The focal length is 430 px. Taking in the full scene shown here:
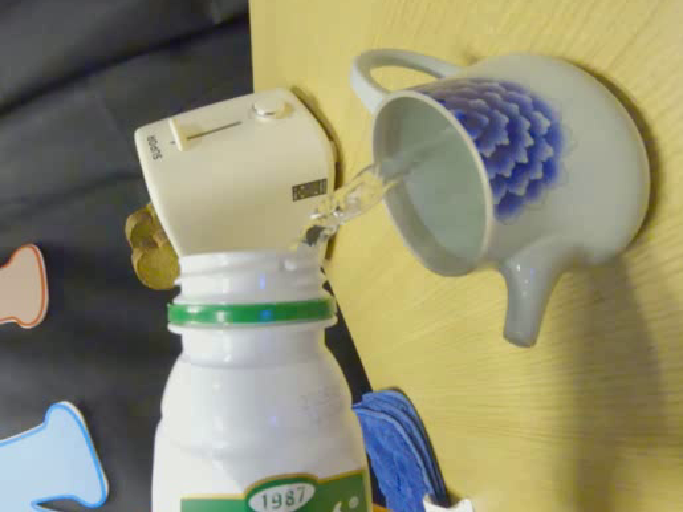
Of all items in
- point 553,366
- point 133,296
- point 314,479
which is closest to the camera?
point 314,479

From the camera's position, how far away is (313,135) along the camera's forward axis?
0.327 meters

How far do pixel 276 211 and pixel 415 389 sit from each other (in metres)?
0.212

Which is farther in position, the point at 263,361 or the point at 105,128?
the point at 105,128

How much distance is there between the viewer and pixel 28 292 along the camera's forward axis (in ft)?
1.427

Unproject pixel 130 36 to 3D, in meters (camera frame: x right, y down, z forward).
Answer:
(-0.250, -0.349, 0.446)

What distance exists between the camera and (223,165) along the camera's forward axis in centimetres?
30.5

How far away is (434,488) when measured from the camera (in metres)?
0.325

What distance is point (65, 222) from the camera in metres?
0.465

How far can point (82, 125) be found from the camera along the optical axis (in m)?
0.438

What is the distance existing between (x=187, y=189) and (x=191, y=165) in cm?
2.2

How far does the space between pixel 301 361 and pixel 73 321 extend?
49.5 cm

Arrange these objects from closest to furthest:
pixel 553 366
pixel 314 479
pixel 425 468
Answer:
1. pixel 314 479
2. pixel 553 366
3. pixel 425 468

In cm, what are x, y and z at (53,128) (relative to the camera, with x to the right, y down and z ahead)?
(-33.8, -20.1, 41.8)

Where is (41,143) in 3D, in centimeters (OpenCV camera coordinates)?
(-35.2, -17.8, 41.4)

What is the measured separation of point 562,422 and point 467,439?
0.125 meters

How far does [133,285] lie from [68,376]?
160 mm

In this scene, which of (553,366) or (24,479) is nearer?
(553,366)

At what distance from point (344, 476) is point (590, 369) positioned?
13.0cm

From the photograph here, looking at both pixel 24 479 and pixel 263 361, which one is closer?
pixel 263 361

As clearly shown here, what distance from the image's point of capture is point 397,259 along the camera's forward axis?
32.3 centimetres

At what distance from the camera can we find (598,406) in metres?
0.150

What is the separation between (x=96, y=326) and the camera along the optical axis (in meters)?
0.459
